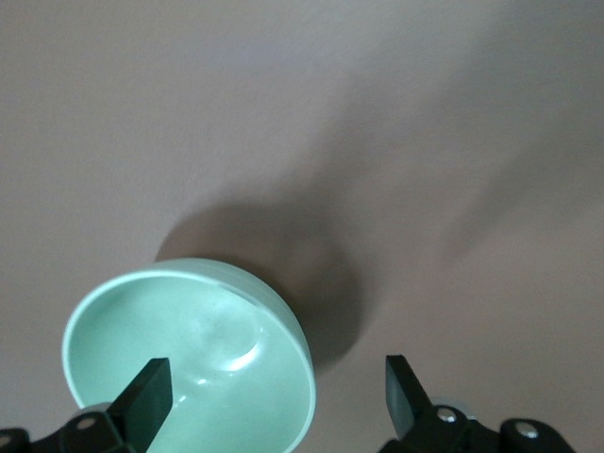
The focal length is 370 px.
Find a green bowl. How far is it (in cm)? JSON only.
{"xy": [229, 335], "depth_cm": 22.1}
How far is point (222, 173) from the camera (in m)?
0.203
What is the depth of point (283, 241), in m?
0.213
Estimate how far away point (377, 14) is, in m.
0.171
